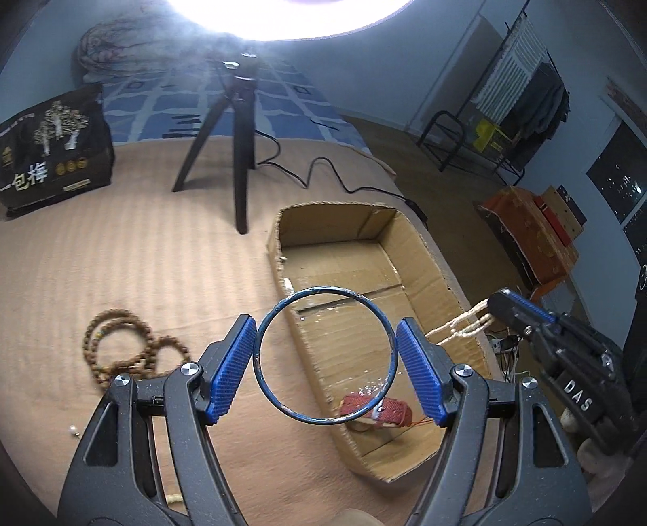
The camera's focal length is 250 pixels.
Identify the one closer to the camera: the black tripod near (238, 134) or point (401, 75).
The black tripod near (238, 134).
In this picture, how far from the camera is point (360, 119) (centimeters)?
About 161.4 cm.
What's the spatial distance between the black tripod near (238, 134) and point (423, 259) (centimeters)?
About 25.3 cm.
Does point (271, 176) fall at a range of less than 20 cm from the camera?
No.
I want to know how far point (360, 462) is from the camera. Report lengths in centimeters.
About 12.5 cm.
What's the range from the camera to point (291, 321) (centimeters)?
About 22.7 cm.
